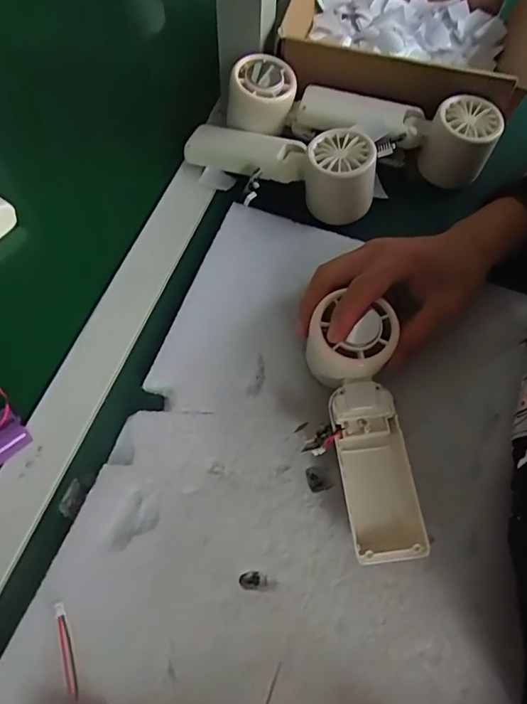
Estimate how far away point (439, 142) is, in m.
0.409
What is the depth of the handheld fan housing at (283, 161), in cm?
41.8
